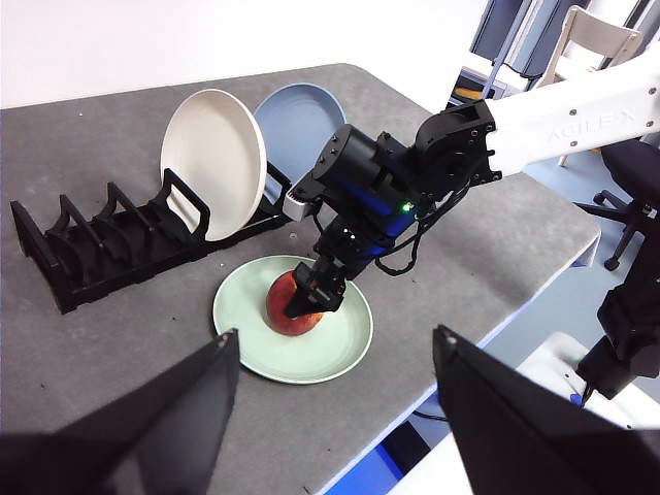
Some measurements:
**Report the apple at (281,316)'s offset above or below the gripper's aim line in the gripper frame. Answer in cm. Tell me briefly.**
Move the gripper 20.0 centimeters down.

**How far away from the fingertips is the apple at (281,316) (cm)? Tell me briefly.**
The apple at (281,316) sits 43.6 centimeters from the gripper's fingertips.

